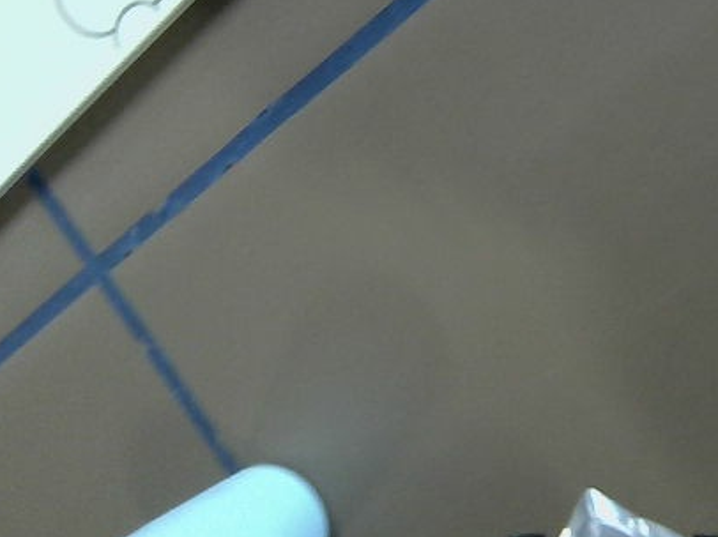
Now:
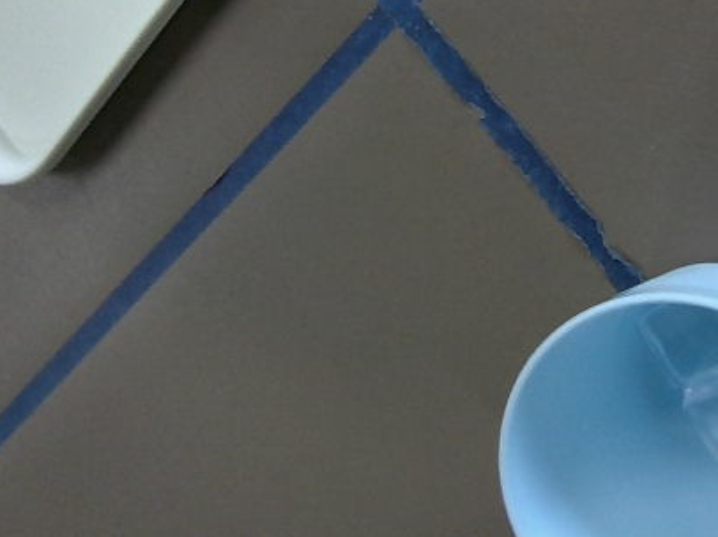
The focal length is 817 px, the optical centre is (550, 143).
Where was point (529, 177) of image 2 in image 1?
[171, 394]
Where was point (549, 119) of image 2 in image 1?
[182, 362]
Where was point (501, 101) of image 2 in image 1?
[155, 345]
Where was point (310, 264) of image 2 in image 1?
[41, 421]
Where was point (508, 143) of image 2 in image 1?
[159, 371]
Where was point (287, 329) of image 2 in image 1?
[27, 459]
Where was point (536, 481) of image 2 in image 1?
out of view
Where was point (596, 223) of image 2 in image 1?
[208, 429]
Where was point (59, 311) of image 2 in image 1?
out of view
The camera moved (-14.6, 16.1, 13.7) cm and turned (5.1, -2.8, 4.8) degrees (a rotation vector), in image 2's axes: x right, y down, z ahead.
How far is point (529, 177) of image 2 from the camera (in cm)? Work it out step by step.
In image 1: (171, 394)
Lens distortion: small
With the camera's turn undone = (171, 394) rotated by (-5.1, 2.8, -4.8) degrees = (232, 500)
Parallax in y = 500 - 177 = 323 px
Pixels from centre = 500 - 143 = 357 px
Depth = (focal length * move down - pixels from centre * move ahead) / parallax = (817 * 16.1 - 357 * 13.7) / 323 = (13153.7 - 4890.9) / 323 = 8262.8 / 323 = 25.6 cm
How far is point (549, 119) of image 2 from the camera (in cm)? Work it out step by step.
In image 1: (182, 362)
Lens distortion: small
With the camera's turn undone = (182, 362) rotated by (-5.1, 2.8, -4.8) degrees = (242, 466)
Parallax in y = 466 - 119 = 347 px
Pixels from centre = 466 - 143 = 323 px
Depth = (focal length * move down - pixels from centre * move ahead) / parallax = (817 * 16.1 - 323 * 13.7) / 347 = (13153.7 - 4425.1) / 347 = 8728.6 / 347 = 25.2 cm
